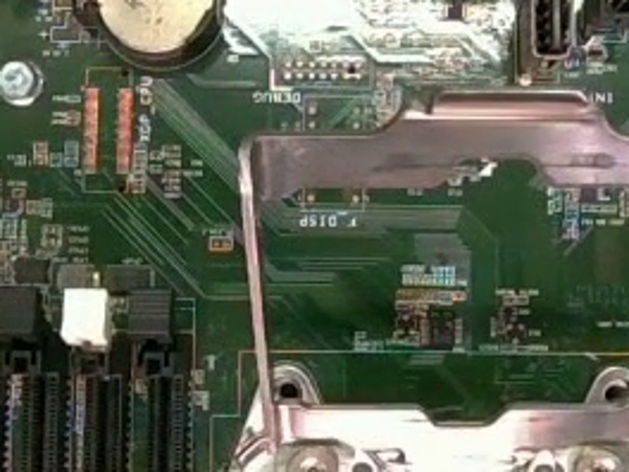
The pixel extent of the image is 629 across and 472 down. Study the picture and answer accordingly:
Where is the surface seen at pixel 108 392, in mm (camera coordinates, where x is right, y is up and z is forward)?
(-33, -25, 156)

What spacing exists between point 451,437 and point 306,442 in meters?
0.02

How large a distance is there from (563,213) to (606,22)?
0.108 feet

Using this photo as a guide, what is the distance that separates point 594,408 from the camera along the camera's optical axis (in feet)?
0.50

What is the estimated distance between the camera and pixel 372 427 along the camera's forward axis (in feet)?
0.50

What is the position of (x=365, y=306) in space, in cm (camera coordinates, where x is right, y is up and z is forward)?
(0.9, -1.2, 15.9)

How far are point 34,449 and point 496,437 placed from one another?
0.247 feet

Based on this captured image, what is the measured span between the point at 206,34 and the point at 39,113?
3.2cm

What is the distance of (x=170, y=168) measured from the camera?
163 millimetres

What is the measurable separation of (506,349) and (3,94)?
0.315ft

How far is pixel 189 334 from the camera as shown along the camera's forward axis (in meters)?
0.16

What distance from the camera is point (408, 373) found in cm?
15.8

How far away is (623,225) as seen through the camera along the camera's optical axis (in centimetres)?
15.9

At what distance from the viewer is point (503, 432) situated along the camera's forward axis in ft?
0.49

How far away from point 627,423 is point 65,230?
0.326 ft

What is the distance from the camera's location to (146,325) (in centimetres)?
14.3

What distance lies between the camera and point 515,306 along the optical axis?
0.16m

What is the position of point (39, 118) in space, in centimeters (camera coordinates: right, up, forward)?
(-4.7, 2.0, 16.5)
